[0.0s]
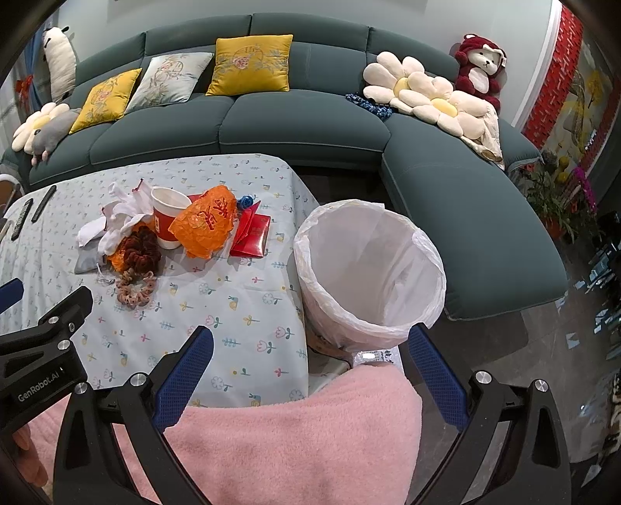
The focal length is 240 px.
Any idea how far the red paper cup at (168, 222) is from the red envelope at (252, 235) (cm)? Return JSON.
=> {"answer_cm": 13.8}
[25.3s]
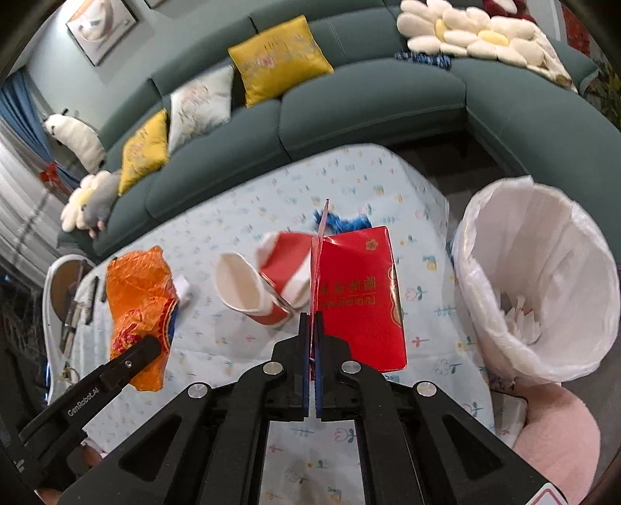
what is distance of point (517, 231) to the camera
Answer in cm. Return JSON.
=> {"answer_cm": 27.6}
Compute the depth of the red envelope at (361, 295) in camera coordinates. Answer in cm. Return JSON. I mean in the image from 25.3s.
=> {"answer_cm": 14.0}
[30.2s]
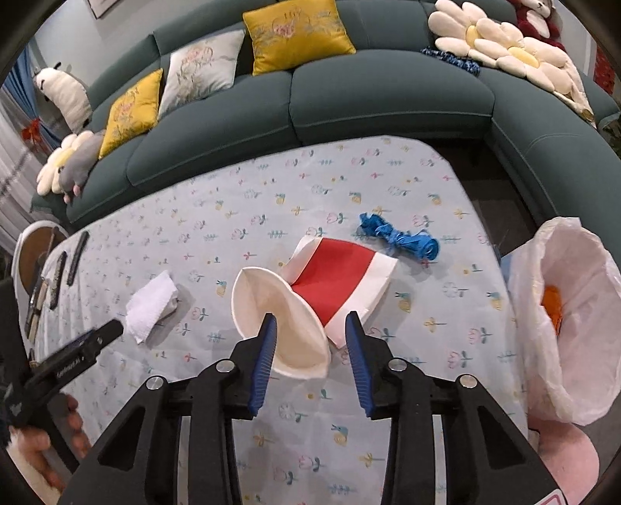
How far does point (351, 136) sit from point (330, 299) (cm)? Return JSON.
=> {"answer_cm": 63.1}
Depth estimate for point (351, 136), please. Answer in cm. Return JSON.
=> {"answer_cm": 66.2}
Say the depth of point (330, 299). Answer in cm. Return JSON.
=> {"answer_cm": 19.8}
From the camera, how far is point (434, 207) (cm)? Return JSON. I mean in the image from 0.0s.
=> {"answer_cm": 62.6}
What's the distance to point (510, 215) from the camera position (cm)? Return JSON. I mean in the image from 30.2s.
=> {"answer_cm": 68.0}
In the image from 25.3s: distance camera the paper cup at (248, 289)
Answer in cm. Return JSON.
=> {"answer_cm": 22.2}
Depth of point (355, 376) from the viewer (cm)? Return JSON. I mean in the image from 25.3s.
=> {"answer_cm": 7.4}
